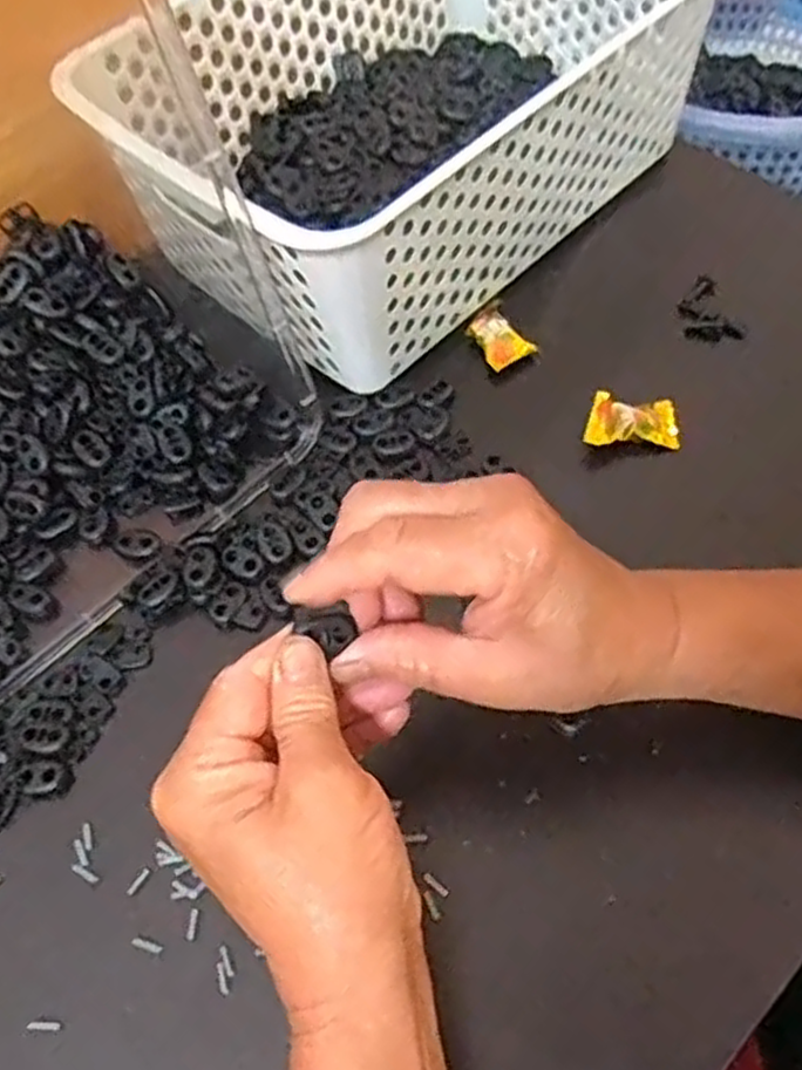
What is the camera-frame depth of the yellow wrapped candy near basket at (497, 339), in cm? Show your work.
Edges: (476, 314), (520, 362)
True size across the line of sight: about 3.4 cm
Size in pixels = sqrt((520 - 476)^2 + (362 - 314)^2) = 65 px
Focal length: about 880 px
Distance = focal length * true size / size in pixels = 880 * 3.4 / 65 = 46.0 cm
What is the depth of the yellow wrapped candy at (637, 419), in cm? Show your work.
Edges: (584, 425), (679, 429)
True size across the line of sight: about 4.6 cm
Size in pixels = sqrt((679 - 584)^2 + (429 - 425)^2) = 95 px
Distance = focal length * true size / size in pixels = 880 * 4.6 / 95 = 42.6 cm
